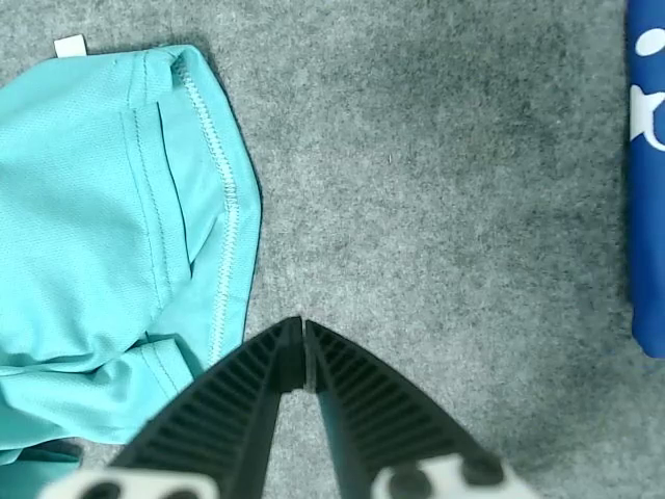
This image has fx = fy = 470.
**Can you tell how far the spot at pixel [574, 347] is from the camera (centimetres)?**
23.5 cm

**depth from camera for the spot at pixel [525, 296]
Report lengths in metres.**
0.224 m

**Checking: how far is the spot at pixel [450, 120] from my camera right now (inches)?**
7.6 in

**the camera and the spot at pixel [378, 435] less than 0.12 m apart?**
Yes

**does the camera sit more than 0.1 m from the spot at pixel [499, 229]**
Yes

